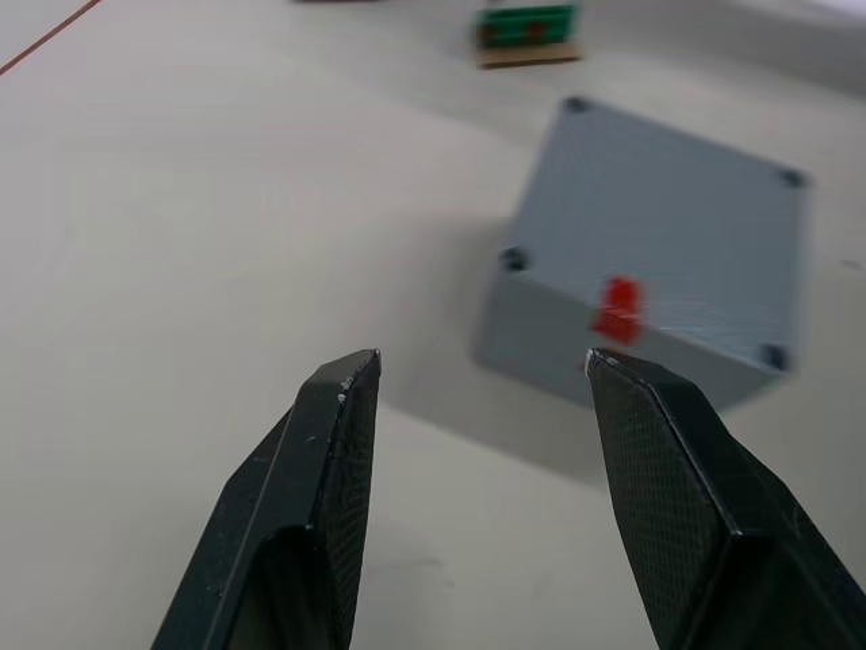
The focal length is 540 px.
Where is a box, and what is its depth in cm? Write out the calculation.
Location: (651, 247)
Opposite edges: (512, 226), (795, 323)
Span in pixels = sqrt((795 - 512)^2 + (323 - 226)^2) = 299 px
Actual span: about 7.2 cm
Depth = focal length * actual span / span in pixels = 540 * 7.2 / 299 = 13.0 cm
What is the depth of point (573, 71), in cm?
25.2
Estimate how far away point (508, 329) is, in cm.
14.5
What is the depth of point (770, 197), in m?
0.146
